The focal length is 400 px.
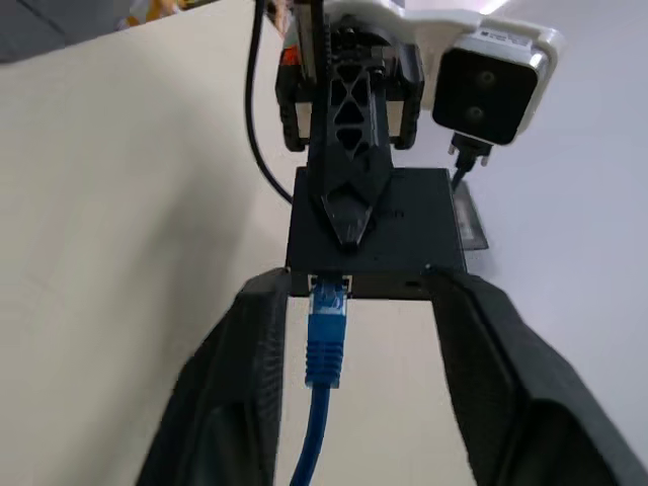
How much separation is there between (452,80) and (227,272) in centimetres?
18.3

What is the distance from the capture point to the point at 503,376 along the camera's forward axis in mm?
61

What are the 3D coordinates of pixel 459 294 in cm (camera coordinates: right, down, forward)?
(2.8, 1.0, 7.8)

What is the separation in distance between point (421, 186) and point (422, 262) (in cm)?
2.8

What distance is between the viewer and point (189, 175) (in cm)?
29.0

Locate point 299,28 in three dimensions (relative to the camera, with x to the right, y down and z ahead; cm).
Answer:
(-0.6, -7.0, 13.0)

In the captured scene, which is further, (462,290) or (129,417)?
(129,417)

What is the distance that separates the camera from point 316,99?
0.137 metres

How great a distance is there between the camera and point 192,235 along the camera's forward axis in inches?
10.41

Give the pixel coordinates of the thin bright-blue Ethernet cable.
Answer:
(326, 349)

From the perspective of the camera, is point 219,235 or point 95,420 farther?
point 219,235

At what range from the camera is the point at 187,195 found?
278 millimetres

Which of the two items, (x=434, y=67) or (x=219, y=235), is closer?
(x=434, y=67)

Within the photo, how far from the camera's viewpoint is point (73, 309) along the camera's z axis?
7.00 inches

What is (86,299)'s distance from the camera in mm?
185

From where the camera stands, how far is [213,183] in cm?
30.7

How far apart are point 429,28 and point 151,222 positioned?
0.597 ft
